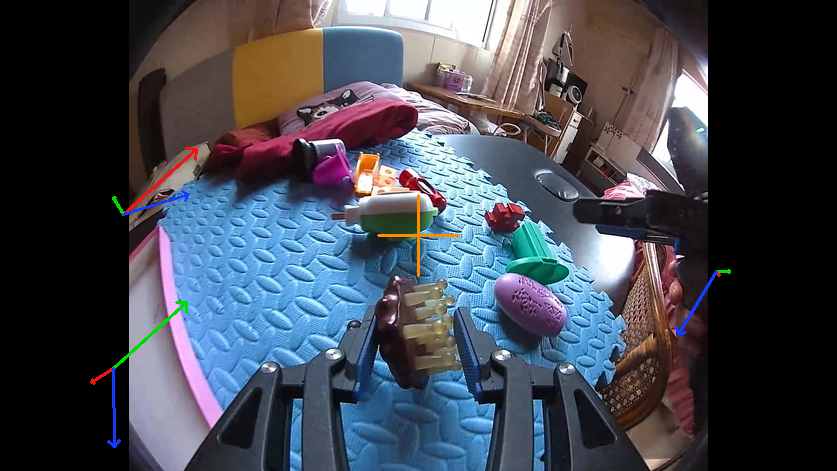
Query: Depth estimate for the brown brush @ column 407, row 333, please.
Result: 4 inches
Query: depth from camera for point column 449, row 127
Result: 22 inches
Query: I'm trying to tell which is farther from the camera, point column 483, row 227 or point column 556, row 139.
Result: point column 556, row 139
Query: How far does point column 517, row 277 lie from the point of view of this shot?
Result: 7 inches
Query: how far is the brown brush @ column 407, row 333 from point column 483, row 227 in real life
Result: 8 inches
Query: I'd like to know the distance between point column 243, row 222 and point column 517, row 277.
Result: 12 inches
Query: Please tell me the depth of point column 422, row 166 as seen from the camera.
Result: 13 inches
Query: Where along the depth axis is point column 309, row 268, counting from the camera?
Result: 7 inches
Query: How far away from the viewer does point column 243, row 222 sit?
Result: 8 inches
